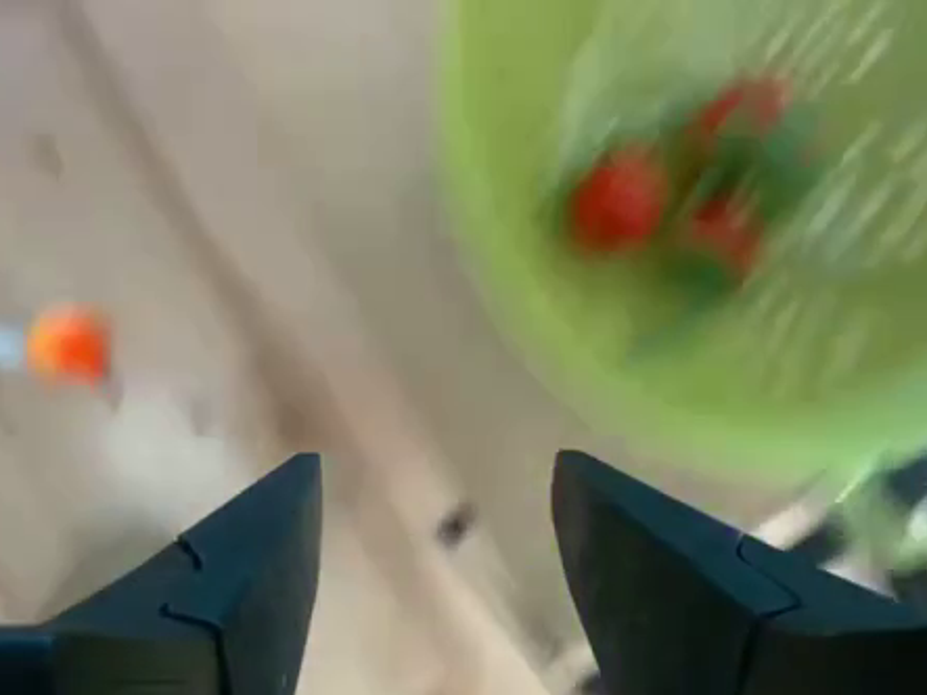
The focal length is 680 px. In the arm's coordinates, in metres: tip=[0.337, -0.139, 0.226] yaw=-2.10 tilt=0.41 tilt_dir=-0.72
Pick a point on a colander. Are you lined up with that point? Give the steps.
Colander: at (769, 233)
Going straight down, the gripper lands at: (370, 431)
Error right in the image ≈ 0.105 m
Error up in the image ≈ 0.062 m
Image right, in the arm's axes = (cos(yaw), sin(yaw)) = (cos(-2.10), sin(-2.10)) = (-0.505, -0.863)
Image up, in the arm's axes = (-sin(yaw), cos(yaw)) = (0.863, -0.505)
Move = error right × image right + error up × image up = 0.105 × (-0.505, -0.863) + 0.062 × (0.863, -0.505) = (0.000, -0.122) m
New position = tip + move = (0.337, -0.139) + (0.000, -0.122) = (0.337, -0.261) m
Distance to move = √(0.000² + (-0.122)²) = 0.122 m
Lined up (within 0.02 m)? 0.122 ≥ 0.02, so no
